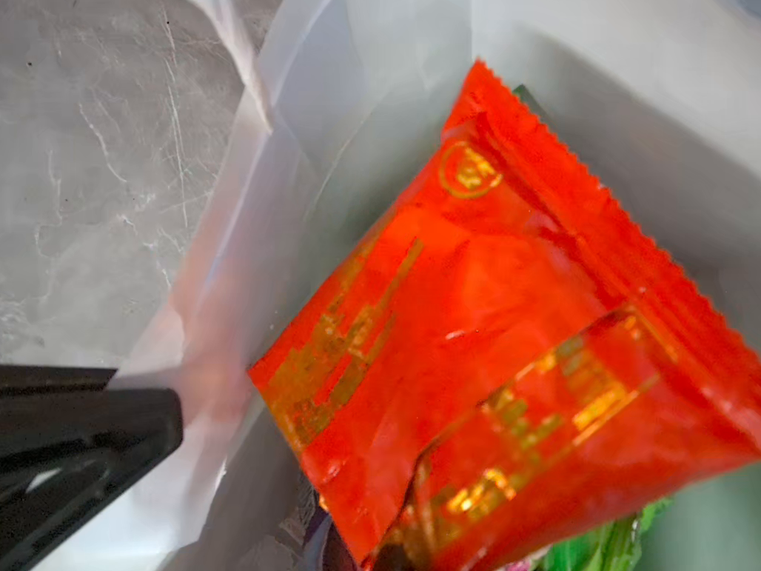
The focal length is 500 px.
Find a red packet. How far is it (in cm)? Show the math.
Location: (507, 380)
Edge pixels: (337, 529), (651, 241)
Size in the image = sqrt((651 - 337)^2 + (529 - 241)^2) = 426 px
Actual size: about 7.9 cm
Depth = focal length * actual size / size in the image = 500 * 7.9 / 426 = 9.3 cm
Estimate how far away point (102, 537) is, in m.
0.116
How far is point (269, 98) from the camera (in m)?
0.119
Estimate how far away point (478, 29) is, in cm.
15.3
